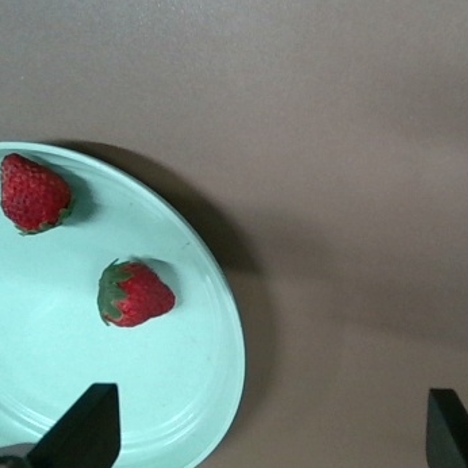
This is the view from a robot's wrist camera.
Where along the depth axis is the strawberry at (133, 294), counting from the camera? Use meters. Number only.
0.245

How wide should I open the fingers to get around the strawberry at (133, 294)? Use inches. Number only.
1.4

